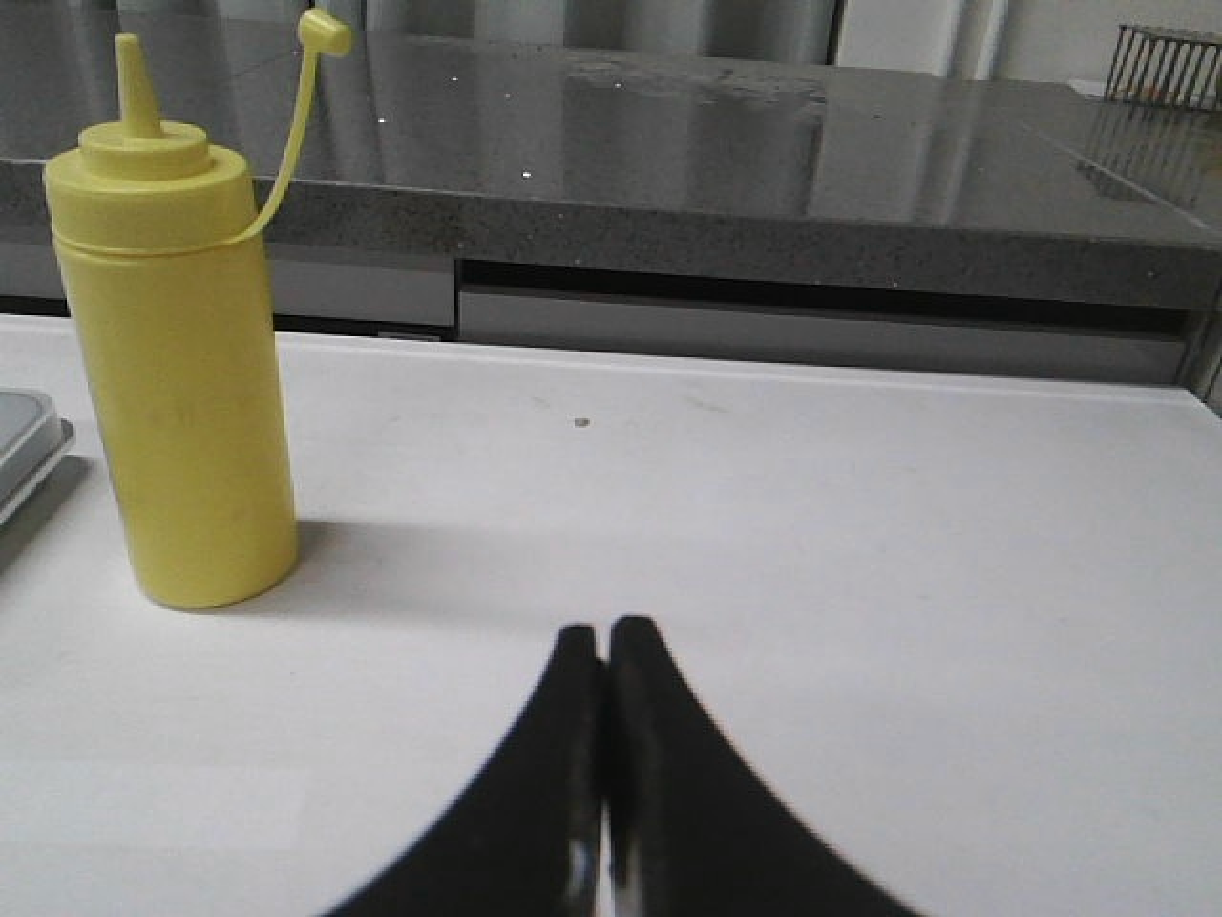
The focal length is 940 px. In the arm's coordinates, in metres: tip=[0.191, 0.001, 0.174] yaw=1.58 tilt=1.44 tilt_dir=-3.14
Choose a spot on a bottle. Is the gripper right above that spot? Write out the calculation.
Bottle: at (155, 224)
Going straight down, the gripper lands: below the image
Error right in the image ≈ -0.142 m
Error up in the image ≈ 0.198 m
Image right, in the arm's axes = (cos(yaw), sin(yaw)) = (cos(1.58), sin(1.58)) = (-0.009, 1.000)
Image up, in the arm's axes = (-sin(yaw), cos(yaw)) = (-1.000, -0.009)
Move = error right × image right + error up × image up = -0.142 × (-0.009, 1.000) + 0.198 × (-1.000, -0.009) = (-0.197, -0.144) m
Target = tip + move = (0.191, 0.001) + (-0.197, -0.144) = (-0.006, -0.143) m
Length of the move = √((-0.197)² + (-0.144)²) = 0.244 m
Lined up (within 0.02 m)? 0.244 ≥ 0.02, so no
